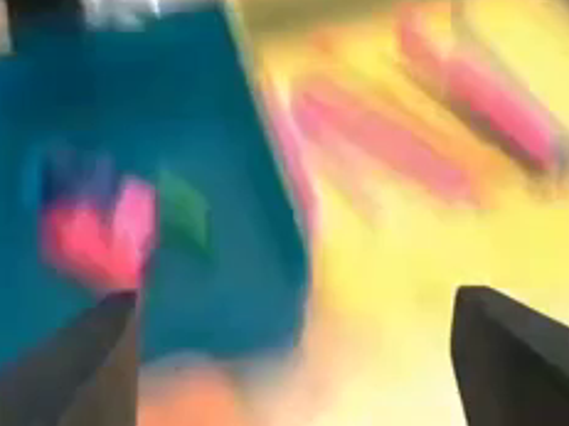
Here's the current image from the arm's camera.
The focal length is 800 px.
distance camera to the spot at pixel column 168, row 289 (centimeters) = 43.7
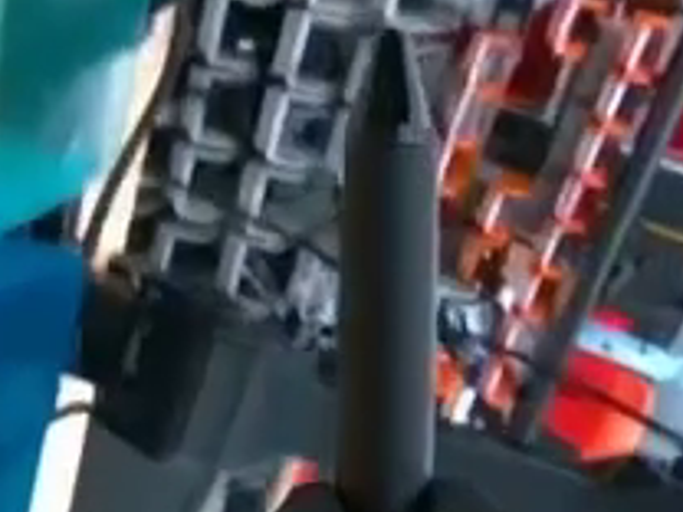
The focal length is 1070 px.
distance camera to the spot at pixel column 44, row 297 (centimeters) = 48.5
